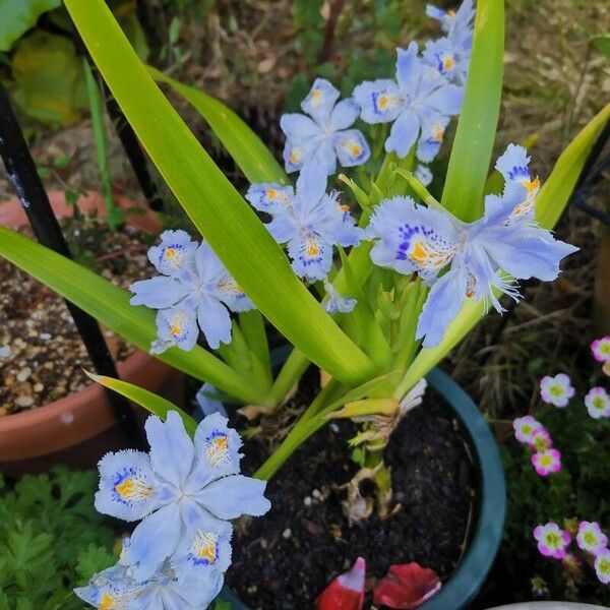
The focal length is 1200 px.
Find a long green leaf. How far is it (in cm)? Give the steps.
Pixel: (545, 218)
Edge pixels: (399, 397), (608, 106)
Apparent size = √((608 − 399)² + (397 − 106)²) = 358 px
True size ≈ 14.4 cm
Depth = focal length × true size ÷ apparent size = 1200 × 14.4 ÷ 358 = 48.3 cm
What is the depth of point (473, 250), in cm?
39.8
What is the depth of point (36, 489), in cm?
54.3
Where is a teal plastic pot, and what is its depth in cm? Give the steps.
Pixel: (485, 503)
Edge pixels: (430, 609), (485, 422)
Apparent size = √((485 − 430)² + (609 − 422)²) = 195 px
True size ≈ 8.5 cm
Depth = focal length × true size ÷ apparent size = 1200 × 8.5 ÷ 195 = 52.3 cm
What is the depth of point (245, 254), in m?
0.418
